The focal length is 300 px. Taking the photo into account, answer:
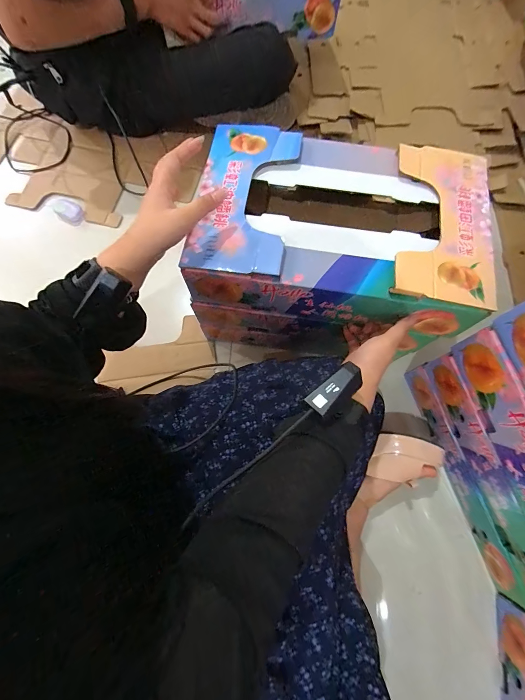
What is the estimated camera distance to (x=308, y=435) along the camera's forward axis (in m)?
0.318

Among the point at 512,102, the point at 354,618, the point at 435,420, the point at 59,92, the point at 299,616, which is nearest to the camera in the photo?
the point at 299,616

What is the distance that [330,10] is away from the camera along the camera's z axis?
709 millimetres

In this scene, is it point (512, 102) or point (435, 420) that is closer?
point (435, 420)

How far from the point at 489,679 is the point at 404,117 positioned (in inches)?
46.72

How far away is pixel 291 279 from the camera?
0.387 meters

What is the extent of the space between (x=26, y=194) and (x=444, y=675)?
1.331 metres

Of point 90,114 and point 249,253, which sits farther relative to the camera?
point 90,114

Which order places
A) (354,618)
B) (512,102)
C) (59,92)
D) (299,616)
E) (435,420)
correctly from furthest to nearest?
(512,102) → (59,92) → (435,420) → (354,618) → (299,616)

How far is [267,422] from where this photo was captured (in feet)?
1.345

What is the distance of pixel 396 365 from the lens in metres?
0.639

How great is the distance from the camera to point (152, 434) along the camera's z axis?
0.420 meters

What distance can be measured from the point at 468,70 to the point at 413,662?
4.607 feet

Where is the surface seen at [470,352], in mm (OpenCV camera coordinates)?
(287, 4, 421)

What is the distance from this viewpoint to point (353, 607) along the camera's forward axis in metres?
0.406

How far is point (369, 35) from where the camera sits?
35.76 inches

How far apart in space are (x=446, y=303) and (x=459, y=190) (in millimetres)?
176

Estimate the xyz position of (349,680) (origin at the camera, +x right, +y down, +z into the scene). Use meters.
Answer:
(0.105, 0.398, 0.353)

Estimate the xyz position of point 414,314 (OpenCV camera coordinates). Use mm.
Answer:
(202, -46, 405)

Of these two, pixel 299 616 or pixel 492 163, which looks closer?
pixel 299 616

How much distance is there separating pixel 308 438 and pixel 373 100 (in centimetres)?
95.3

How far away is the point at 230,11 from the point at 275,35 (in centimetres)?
11.3

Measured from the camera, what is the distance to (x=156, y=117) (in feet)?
2.609
